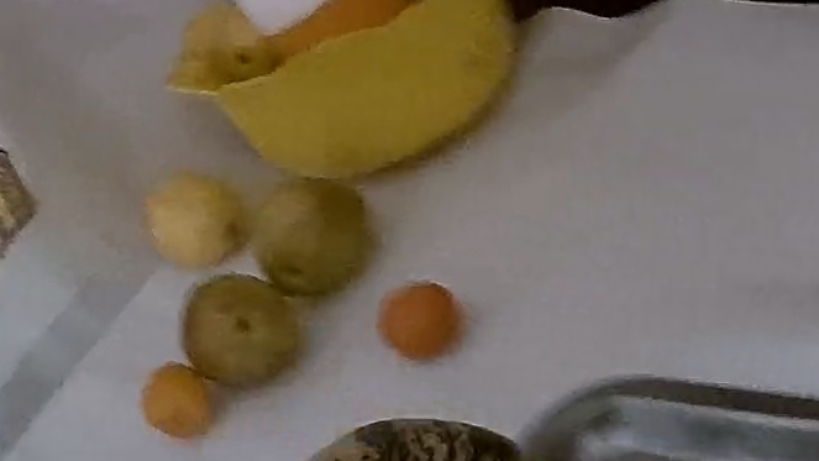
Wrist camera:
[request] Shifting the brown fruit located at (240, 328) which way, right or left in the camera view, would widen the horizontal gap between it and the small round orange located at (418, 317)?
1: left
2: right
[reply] 1
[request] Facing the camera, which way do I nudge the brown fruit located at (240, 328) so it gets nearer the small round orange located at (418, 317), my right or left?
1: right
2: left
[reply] 2
